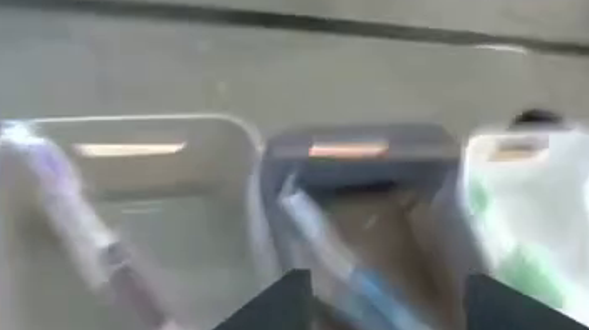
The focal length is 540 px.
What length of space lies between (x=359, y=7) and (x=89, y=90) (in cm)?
95.9

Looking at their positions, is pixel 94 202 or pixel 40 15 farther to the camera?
pixel 40 15

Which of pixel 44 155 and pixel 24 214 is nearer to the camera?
pixel 44 155

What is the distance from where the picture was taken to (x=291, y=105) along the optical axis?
1568mm

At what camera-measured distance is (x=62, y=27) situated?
1.535 meters

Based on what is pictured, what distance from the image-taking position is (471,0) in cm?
211.4

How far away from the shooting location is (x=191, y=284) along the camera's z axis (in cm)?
33.6

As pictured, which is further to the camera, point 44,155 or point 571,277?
point 571,277

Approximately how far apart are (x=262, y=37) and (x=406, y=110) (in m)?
0.497

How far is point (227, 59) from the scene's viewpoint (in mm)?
1615

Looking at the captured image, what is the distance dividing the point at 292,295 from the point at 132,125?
234 millimetres

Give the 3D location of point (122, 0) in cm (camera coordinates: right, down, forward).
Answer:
(-49.6, -47.6, 165.1)

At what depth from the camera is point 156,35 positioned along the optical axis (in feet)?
5.254

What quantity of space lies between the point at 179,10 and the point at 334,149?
1.445m

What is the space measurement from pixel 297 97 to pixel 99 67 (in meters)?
0.537

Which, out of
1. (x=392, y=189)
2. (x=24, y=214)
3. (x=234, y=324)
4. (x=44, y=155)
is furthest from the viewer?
(x=392, y=189)

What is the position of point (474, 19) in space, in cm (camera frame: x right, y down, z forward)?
(69.0, -55.7, 204.8)

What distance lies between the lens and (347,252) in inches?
14.64

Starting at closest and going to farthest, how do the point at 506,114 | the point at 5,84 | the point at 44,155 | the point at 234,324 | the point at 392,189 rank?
the point at 234,324 → the point at 44,155 → the point at 392,189 → the point at 5,84 → the point at 506,114

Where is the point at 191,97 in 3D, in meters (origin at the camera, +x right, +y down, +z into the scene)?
(-0.276, -0.180, 1.504)

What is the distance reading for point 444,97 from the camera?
5.735 feet

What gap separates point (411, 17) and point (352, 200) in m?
1.693

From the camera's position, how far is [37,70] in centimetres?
143.5
